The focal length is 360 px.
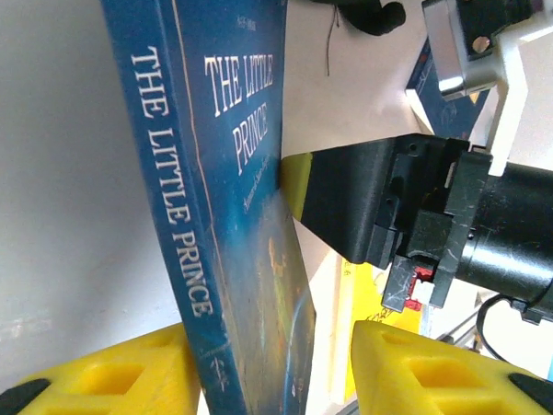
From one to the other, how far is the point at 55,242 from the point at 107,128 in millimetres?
46

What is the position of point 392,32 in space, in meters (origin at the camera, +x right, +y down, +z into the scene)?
(0.090, -0.136, 0.280)

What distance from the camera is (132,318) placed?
0.519 feet

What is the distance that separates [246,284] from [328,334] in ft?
0.742

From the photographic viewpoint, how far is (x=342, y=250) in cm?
16.6

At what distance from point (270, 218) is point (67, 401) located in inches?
3.34

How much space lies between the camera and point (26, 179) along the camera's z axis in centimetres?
12.0

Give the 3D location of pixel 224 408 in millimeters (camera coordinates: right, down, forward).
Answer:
(-10, 40, 72)

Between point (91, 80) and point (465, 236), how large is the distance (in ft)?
0.468

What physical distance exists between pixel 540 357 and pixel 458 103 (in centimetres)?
57.9

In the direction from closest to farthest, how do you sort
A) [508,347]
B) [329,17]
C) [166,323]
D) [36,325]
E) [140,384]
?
1. [140,384]
2. [36,325]
3. [166,323]
4. [329,17]
5. [508,347]

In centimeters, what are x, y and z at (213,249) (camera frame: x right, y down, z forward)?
(-1.1, 0.7, 6.4)

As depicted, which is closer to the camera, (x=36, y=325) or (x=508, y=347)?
(x=36, y=325)

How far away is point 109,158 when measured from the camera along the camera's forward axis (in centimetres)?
13.9

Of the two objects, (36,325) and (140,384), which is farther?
(36,325)

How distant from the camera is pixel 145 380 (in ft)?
0.209

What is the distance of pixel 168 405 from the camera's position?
2.63 inches

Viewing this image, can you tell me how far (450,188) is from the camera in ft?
0.405

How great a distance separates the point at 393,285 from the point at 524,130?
720mm

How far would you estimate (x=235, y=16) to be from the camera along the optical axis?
3.49 inches

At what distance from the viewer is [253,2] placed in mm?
111

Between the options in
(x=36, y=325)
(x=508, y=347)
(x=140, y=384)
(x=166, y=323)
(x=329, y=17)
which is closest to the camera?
(x=140, y=384)

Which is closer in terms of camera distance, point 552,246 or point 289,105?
point 552,246
